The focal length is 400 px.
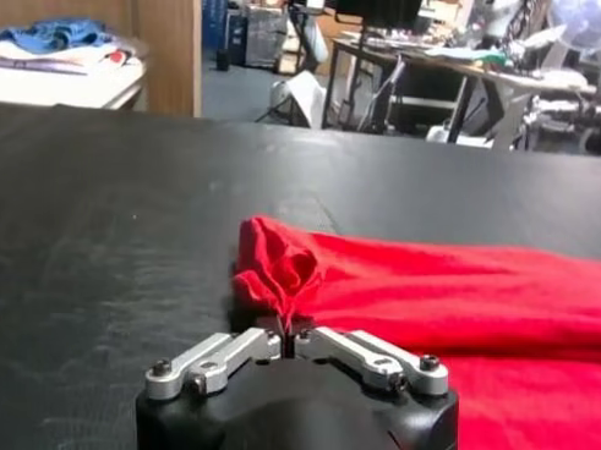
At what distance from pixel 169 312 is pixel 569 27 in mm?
1727

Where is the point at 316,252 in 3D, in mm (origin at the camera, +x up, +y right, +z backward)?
(-19, 10, -275)

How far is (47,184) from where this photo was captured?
0.329m

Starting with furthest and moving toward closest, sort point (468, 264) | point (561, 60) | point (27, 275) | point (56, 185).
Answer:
point (561, 60)
point (56, 185)
point (468, 264)
point (27, 275)

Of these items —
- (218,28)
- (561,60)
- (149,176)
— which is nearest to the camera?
(149,176)

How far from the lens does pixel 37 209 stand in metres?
0.292

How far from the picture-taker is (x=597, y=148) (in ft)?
6.204

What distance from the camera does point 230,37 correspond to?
619.7 centimetres

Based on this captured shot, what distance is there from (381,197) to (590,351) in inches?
8.57

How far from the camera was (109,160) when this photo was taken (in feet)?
1.276

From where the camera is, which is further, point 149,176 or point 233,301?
point 149,176

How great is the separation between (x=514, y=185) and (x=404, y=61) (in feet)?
5.777

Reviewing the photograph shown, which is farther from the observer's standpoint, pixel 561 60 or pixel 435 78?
pixel 435 78

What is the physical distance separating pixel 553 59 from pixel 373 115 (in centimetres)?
83.2

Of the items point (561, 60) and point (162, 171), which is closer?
point (162, 171)

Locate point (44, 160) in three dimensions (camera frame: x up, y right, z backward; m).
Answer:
(0.062, -0.247, -0.367)

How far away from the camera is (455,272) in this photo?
289 millimetres

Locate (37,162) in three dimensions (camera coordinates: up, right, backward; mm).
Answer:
(61, -253, -365)

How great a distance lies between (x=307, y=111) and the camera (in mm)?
3101

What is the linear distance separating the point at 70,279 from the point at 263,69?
5979mm

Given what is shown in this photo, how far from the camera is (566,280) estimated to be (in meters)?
0.281

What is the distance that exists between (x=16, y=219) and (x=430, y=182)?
40.2cm

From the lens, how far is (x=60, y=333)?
194 millimetres
